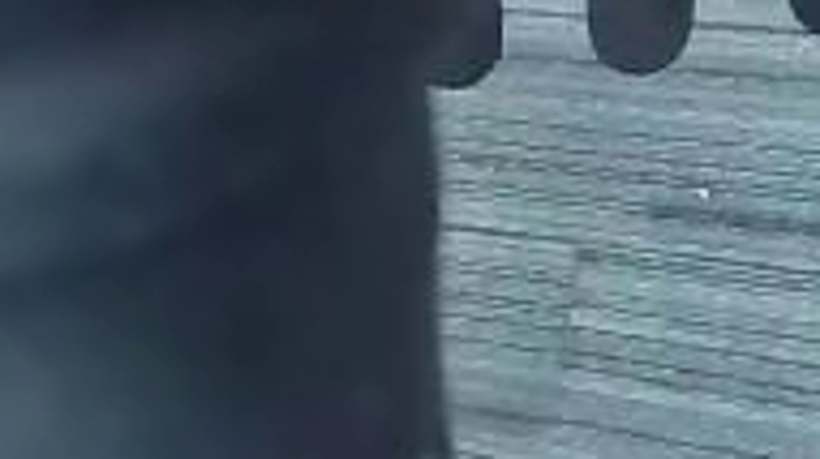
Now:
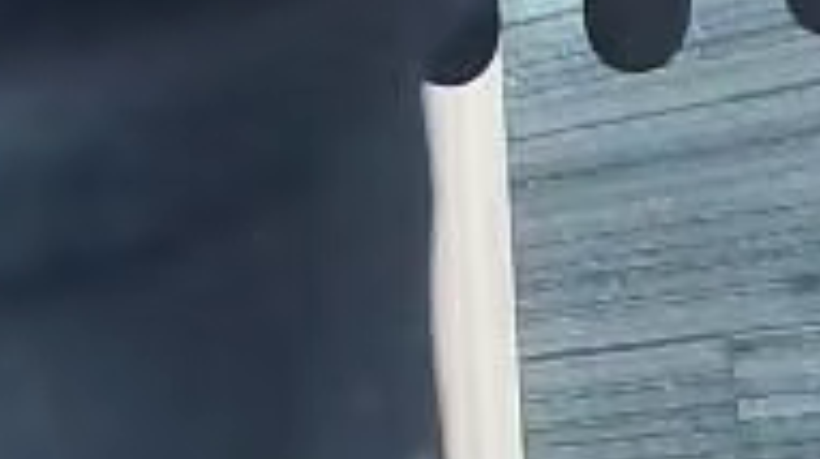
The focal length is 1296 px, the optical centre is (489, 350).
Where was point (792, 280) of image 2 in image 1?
[651, 207]
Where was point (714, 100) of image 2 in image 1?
hidden
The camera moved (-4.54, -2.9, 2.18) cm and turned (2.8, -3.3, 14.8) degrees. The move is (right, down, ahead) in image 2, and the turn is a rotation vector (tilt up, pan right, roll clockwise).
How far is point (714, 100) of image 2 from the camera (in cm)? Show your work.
Same point in image 1: hidden, so can't triangulate
Estimated depth ≈ 64.3 cm
